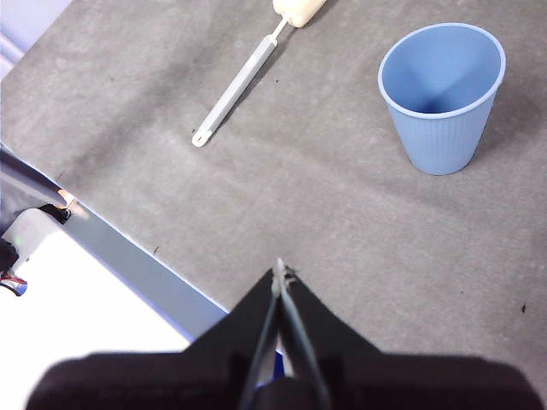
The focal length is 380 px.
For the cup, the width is 8.1 cm.
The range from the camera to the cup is 31.8 cm.
